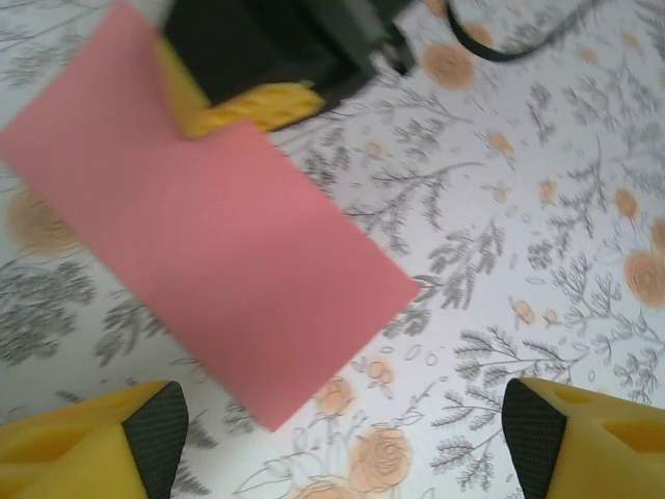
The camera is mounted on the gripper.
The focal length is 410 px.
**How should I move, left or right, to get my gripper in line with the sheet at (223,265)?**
left

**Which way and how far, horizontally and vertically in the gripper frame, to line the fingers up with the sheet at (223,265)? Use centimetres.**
5.8 left; 2.3 down

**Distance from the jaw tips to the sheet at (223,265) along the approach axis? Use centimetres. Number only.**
10.8

